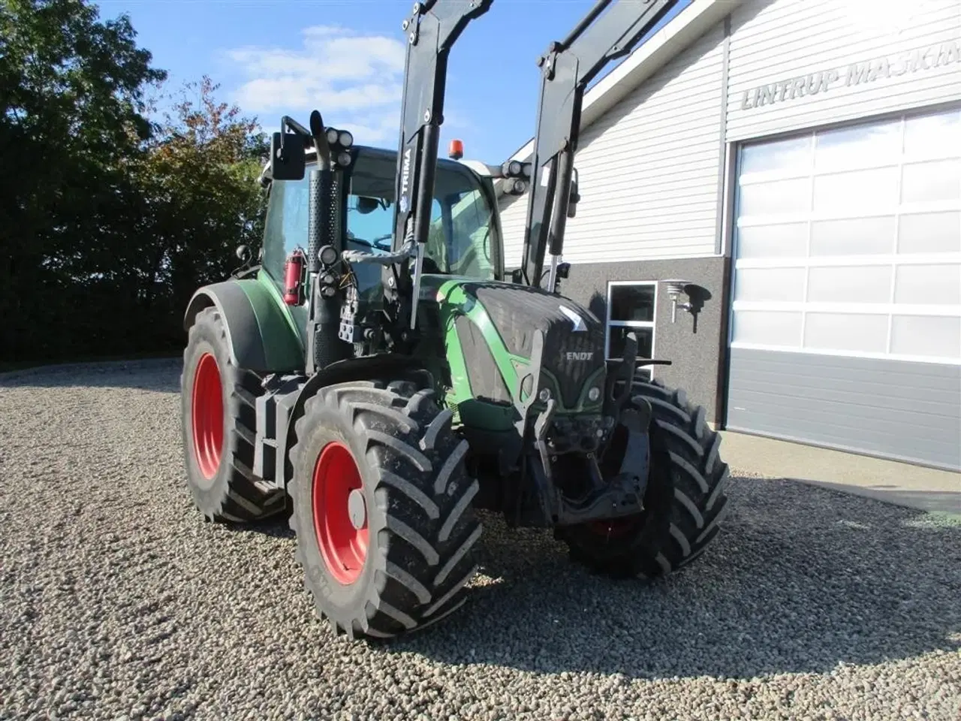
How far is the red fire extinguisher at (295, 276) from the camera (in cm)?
453.1
